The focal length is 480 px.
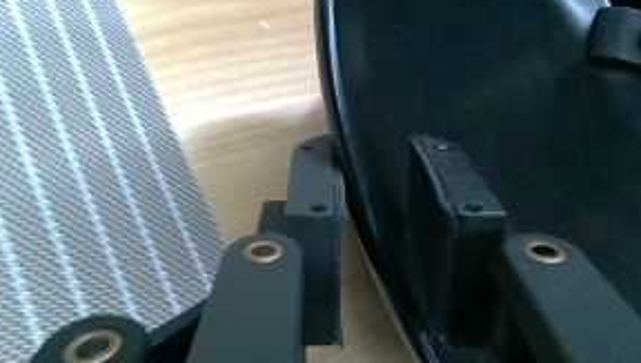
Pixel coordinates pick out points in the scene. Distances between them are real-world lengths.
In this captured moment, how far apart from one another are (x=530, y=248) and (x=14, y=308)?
0.139m

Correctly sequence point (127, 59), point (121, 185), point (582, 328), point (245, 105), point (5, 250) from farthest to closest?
1. point (245, 105)
2. point (127, 59)
3. point (121, 185)
4. point (5, 250)
5. point (582, 328)

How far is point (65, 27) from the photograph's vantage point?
0.182 metres

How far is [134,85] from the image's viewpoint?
18.7 centimetres

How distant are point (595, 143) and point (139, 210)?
17.7 cm

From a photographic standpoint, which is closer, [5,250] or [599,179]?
[5,250]

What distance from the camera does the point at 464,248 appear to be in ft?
0.246

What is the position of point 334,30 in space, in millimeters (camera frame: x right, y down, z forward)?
(3, -30, 95)

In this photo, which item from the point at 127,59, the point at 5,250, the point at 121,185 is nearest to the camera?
the point at 5,250

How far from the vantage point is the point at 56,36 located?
0.179 metres

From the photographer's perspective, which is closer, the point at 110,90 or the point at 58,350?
the point at 58,350

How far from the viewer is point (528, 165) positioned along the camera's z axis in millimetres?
173

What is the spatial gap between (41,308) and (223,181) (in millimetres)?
74

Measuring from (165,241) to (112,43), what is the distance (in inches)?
3.28

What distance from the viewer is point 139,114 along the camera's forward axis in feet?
0.601

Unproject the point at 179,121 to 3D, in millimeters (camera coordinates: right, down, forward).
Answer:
(-56, -24, 191)

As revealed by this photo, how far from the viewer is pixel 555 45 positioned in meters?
0.204

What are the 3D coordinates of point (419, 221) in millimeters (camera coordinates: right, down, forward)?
(19, 7, 92)

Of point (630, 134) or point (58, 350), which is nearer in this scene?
point (58, 350)

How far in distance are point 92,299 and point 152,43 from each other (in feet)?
0.345

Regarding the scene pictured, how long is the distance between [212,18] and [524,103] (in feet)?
0.468

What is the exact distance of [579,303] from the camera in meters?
0.060

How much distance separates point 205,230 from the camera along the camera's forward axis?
0.179m
